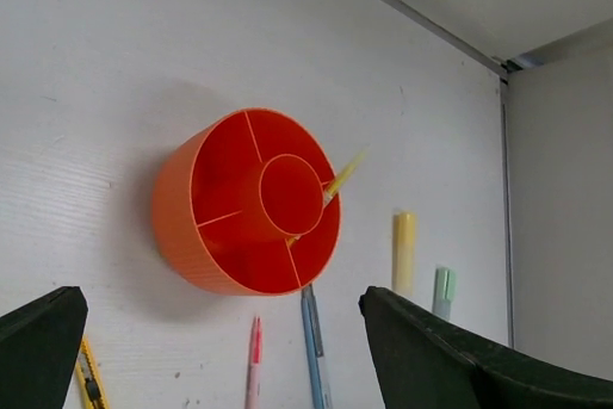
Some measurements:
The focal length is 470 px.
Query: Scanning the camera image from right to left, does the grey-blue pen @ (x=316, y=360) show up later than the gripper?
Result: no
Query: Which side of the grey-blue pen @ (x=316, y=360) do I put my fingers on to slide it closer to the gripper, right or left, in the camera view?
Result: right
